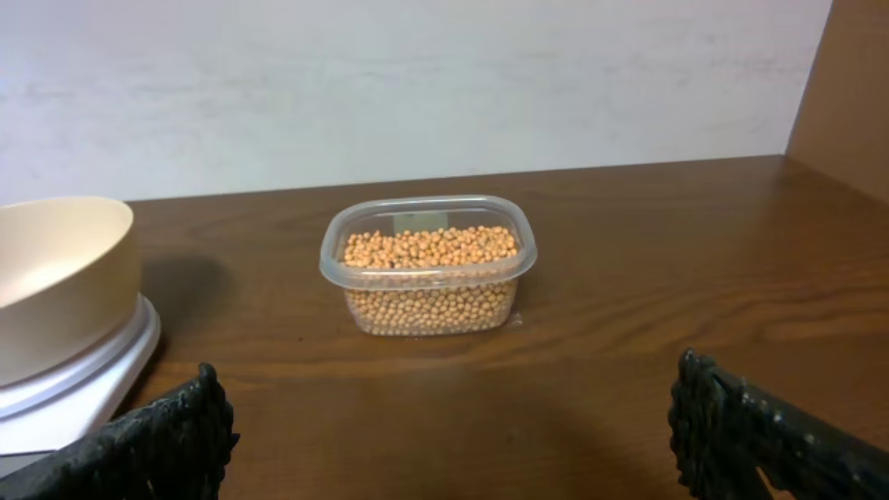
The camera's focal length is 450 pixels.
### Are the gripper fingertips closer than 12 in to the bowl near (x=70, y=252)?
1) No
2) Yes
1

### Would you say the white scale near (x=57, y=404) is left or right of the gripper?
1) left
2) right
1

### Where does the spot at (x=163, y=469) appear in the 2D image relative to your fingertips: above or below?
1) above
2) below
2

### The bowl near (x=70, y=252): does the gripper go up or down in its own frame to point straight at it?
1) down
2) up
1

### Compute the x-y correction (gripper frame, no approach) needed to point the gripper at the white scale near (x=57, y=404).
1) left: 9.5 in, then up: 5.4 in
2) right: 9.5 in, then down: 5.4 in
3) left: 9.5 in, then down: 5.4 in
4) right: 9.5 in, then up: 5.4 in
3

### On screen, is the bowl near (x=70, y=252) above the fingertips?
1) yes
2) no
1

